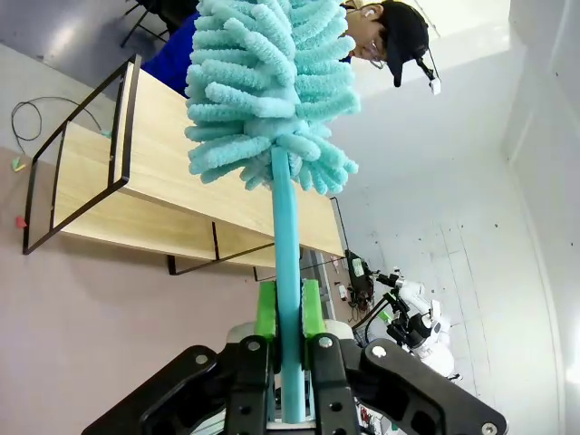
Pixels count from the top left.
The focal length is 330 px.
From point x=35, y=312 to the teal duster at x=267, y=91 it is 59.4 cm.
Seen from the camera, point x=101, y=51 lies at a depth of 179.7 cm.
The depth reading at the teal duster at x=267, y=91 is 13.8 cm.
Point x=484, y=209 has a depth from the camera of 315.4 cm.
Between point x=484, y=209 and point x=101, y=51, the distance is 383.2 cm.
